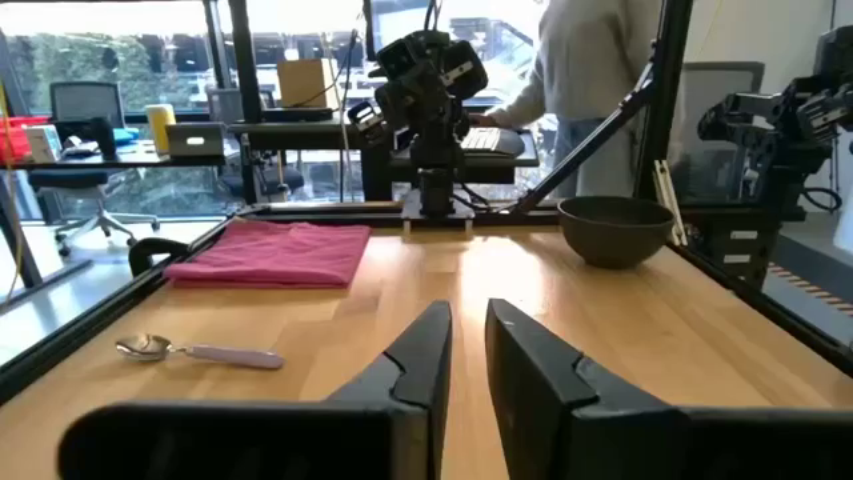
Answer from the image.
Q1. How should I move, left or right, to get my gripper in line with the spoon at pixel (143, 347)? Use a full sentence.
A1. Relative to the end effector, the spoon at pixel (143, 347) falls on the left.

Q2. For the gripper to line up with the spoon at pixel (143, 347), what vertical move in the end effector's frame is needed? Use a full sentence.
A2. The gripper's vertical error to the spoon at pixel (143, 347), expressed in its own frame, is 7.0 inches down.

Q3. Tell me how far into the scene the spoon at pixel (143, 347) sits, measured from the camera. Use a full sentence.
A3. The camera's distance to the spoon at pixel (143, 347) comes out to 16.2 inches.

